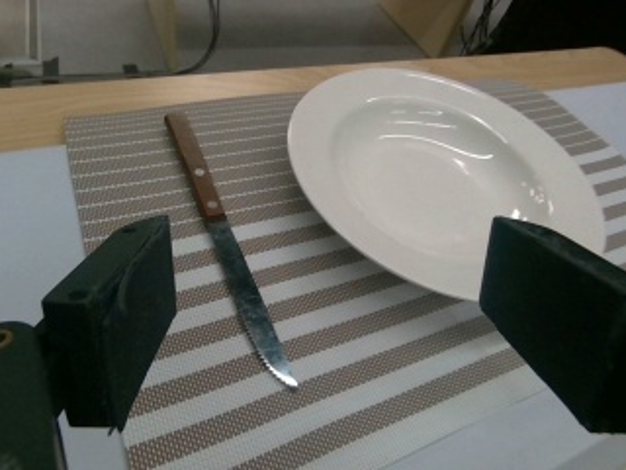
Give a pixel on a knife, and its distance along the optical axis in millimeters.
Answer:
(227,263), 240 millimeters

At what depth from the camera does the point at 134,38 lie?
1.402 metres

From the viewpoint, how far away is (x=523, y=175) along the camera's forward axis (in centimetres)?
32.0

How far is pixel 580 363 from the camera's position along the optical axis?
0.076 metres

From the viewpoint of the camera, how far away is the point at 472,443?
0.210 metres

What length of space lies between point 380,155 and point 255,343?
0.176m

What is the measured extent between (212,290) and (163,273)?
0.149 metres

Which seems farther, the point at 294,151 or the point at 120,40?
the point at 120,40

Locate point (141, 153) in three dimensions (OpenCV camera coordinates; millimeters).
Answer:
(-117, -56, 283)

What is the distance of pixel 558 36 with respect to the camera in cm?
120.6

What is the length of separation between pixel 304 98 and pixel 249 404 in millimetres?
206

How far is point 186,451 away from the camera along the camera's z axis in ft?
0.590

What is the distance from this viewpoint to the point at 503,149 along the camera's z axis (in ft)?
1.095

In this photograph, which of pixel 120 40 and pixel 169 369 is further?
pixel 120 40

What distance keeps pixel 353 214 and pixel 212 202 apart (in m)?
0.086

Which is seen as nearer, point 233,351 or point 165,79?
point 233,351

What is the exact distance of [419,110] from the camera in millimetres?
345

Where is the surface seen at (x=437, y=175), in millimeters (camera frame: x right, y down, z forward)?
(92, -44, 322)
